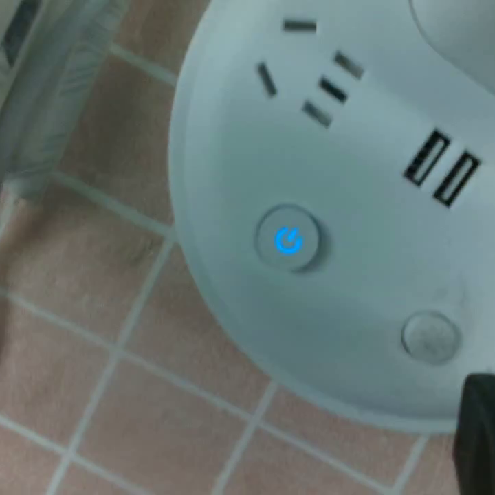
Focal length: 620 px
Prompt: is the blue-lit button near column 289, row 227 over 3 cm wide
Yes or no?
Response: No.

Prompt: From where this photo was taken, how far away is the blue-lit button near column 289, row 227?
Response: Approximately 14.9 cm.

